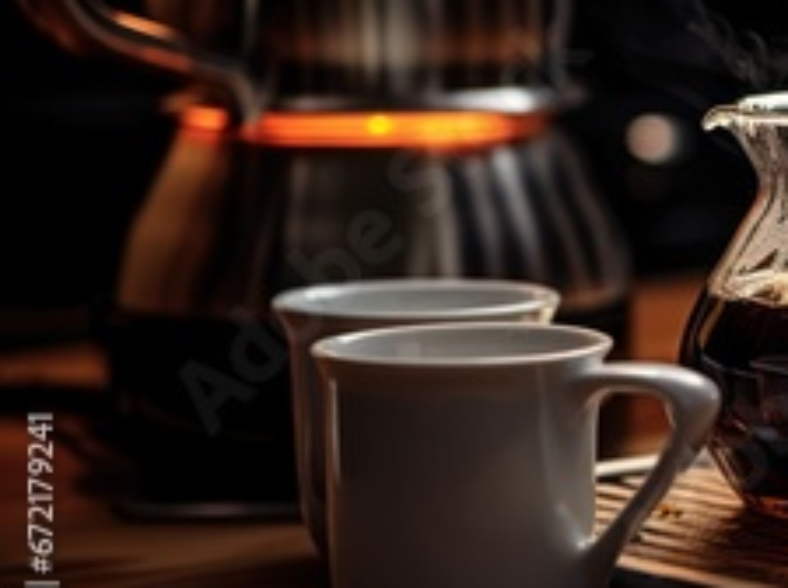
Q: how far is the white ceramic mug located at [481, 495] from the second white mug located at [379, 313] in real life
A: About 0.5 feet.
